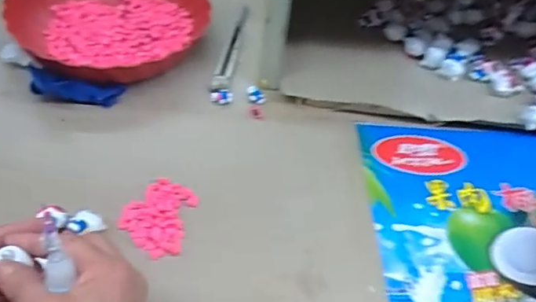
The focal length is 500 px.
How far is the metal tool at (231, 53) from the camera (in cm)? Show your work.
Opposite edges: (246, 6), (216, 90)
Actual size across the view ≈ 11.1 cm
Size in pixels = sqrt((246 - 216)^2 + (90 - 6)^2) = 89 px
Depth = focal length * actual size / size in pixels = 500 * 11.1 / 89 = 62.4 cm
